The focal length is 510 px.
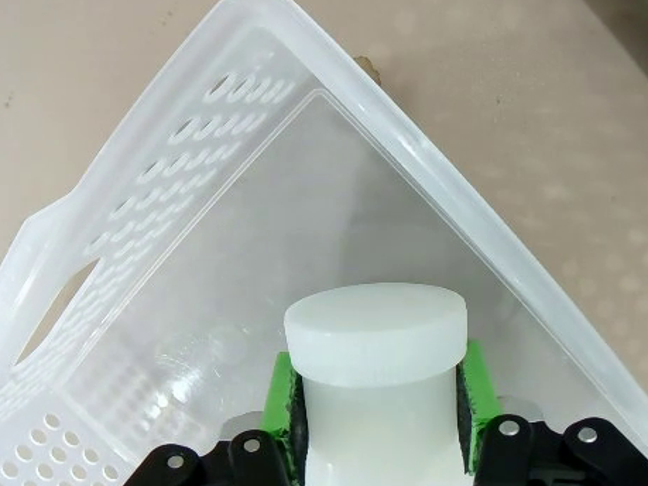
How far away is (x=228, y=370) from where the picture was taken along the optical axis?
0.19 metres

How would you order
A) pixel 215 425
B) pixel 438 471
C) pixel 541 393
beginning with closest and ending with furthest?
pixel 438 471 < pixel 541 393 < pixel 215 425

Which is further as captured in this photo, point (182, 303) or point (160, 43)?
point (182, 303)

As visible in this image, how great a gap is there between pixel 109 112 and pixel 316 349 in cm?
11.2

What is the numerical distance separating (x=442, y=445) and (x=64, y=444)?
0.17 meters

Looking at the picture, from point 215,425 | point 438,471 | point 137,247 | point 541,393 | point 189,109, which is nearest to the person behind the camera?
point 189,109

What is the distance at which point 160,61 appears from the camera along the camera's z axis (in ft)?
0.52

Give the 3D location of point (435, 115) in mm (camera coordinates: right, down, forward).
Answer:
(34, -40, 152)

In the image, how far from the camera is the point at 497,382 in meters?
0.18

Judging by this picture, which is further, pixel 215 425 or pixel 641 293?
pixel 215 425

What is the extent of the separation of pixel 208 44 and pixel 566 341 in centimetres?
8.9

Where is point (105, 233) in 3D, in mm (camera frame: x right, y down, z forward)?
(-51, -2, 112)

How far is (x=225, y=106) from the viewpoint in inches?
4.31

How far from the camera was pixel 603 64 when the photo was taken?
140mm

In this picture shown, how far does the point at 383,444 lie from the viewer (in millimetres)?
125

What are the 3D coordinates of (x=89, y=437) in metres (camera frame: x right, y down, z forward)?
(-0.111, 0.091, 0.212)

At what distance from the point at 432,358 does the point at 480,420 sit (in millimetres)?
20

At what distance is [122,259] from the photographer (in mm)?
146

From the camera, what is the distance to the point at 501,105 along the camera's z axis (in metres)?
0.15

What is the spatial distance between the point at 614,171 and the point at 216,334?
15.4 cm

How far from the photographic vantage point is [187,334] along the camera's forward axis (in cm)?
19.0

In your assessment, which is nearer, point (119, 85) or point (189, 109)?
point (189, 109)
